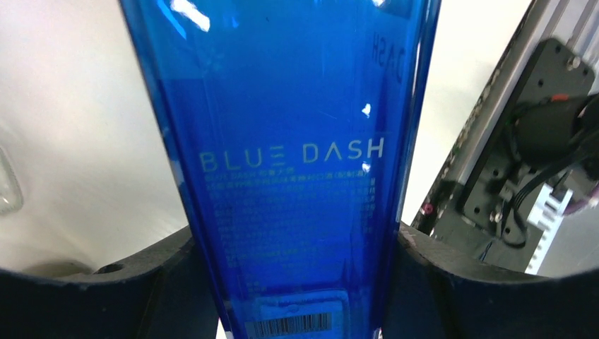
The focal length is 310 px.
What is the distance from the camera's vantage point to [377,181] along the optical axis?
85mm

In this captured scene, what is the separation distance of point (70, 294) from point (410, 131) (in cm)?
7.9

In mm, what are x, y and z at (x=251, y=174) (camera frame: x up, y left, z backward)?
(-1, 14, -81)

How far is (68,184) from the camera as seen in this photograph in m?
0.217

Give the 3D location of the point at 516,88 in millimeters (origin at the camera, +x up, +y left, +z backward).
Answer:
(80, -206, -295)

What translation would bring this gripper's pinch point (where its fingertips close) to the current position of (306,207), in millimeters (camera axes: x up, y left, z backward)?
(8, -3, 62)

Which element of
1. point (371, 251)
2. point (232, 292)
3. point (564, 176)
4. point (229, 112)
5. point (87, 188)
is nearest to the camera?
point (232, 292)

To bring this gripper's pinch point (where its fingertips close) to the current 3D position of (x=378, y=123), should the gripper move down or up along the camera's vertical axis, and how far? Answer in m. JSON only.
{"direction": "up", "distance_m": 0.031}

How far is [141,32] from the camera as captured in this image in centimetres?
6.3

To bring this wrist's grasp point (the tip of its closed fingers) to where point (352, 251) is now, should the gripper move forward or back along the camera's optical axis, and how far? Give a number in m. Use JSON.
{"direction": "back", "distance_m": 0.054}

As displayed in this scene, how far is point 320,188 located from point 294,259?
0.066 feet

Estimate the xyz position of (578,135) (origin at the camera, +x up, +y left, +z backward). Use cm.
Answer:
(2.6, -20.4, -22.5)

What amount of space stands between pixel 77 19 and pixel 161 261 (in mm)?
227

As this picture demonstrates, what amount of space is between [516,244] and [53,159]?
398mm

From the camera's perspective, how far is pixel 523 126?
27.3cm

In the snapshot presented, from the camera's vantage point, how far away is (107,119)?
0.221 meters

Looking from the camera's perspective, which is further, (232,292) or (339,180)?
(339,180)

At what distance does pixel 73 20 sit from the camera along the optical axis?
0.215 meters

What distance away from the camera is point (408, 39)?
0.070 m

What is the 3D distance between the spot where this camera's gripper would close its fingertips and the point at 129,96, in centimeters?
16.5

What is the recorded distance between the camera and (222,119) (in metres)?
0.073

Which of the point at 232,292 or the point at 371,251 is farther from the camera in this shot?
the point at 371,251

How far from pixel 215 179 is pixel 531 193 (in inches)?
13.08

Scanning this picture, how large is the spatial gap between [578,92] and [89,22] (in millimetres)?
441

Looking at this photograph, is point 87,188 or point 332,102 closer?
point 332,102

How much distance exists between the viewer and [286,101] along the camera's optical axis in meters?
0.073

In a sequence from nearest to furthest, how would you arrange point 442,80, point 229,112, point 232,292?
point 232,292 < point 229,112 < point 442,80
